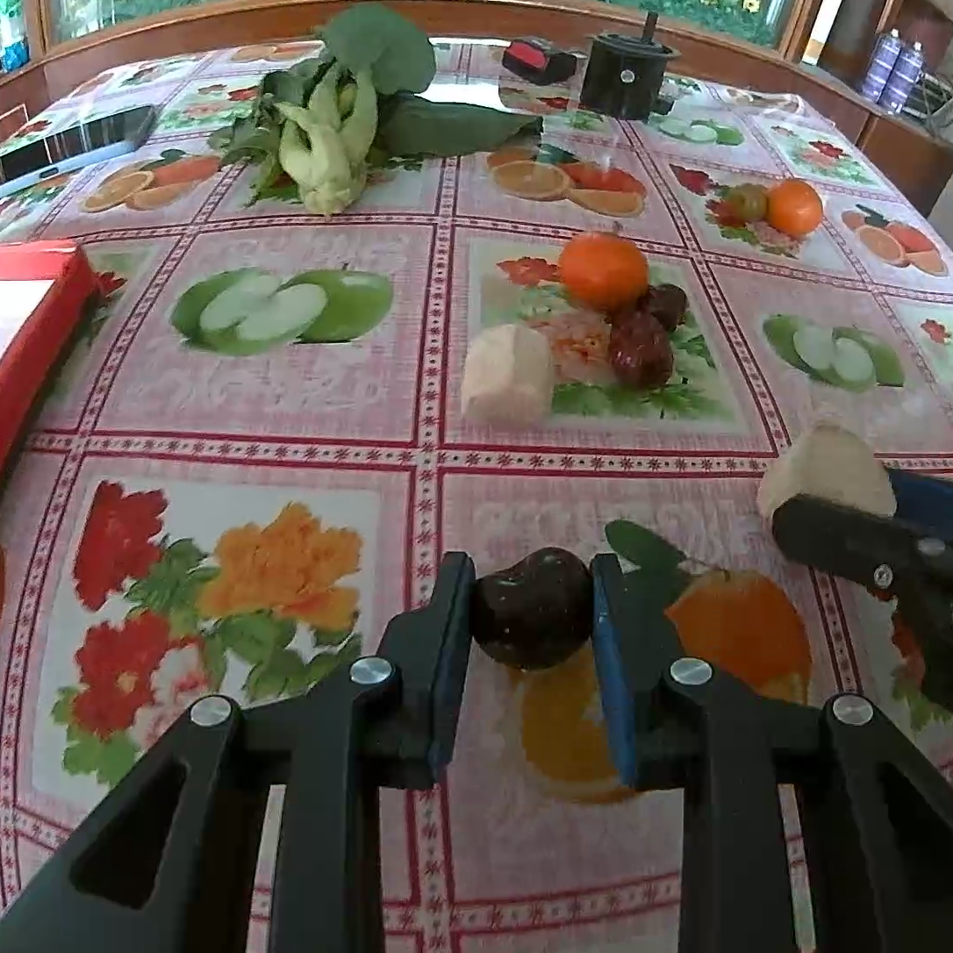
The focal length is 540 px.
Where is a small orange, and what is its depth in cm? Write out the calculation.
Location: (603, 268)
Edges: (562, 250), (643, 290)
Apparent size = sqrt((643 - 562)**2 + (290 - 250)**2) = 90 px
Real size ~ 3.3 cm
Distance = focal length * real size / apparent size = 540 * 3.3 / 90 = 19.8 cm
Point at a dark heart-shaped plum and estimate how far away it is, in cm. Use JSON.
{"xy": [529, 612], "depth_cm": 10.6}
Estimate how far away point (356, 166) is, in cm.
21.5
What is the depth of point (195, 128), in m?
0.274
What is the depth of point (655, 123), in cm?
36.4
